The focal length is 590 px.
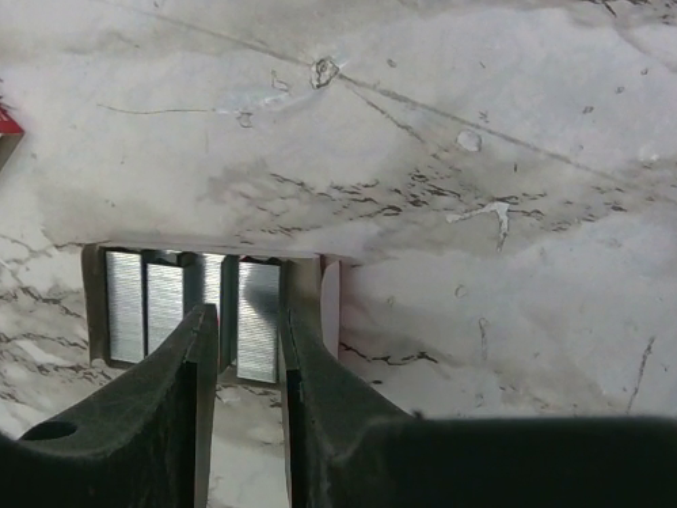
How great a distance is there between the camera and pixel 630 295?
0.505ft

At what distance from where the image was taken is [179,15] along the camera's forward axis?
0.159 metres

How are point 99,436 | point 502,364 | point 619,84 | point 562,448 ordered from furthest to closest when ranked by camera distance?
point 502,364
point 619,84
point 99,436
point 562,448

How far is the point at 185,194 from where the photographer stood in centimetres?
17.0

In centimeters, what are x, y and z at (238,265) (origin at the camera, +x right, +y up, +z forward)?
(-2.9, -0.3, 16.5)

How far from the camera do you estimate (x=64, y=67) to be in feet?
0.553

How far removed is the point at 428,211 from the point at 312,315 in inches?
1.65

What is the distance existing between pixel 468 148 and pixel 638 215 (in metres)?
0.043

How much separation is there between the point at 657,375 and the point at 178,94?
147 millimetres

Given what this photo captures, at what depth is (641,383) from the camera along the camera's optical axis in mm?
158

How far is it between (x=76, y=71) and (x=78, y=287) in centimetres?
6.8

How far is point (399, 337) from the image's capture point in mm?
168

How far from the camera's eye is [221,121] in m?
0.163

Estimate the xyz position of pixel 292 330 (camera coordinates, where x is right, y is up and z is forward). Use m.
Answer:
(-0.010, -0.016, 0.121)

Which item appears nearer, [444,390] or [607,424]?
[607,424]

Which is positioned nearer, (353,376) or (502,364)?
(353,376)

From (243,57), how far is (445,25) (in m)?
0.053

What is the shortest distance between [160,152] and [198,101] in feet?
0.064

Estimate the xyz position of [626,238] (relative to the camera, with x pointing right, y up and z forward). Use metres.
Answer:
(0.069, 0.004, 0.151)

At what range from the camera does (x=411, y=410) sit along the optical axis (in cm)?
17.2

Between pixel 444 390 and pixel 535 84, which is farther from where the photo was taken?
pixel 444 390

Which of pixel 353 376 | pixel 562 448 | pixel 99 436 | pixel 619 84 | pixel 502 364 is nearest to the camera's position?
pixel 562 448

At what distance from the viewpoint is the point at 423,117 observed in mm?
153
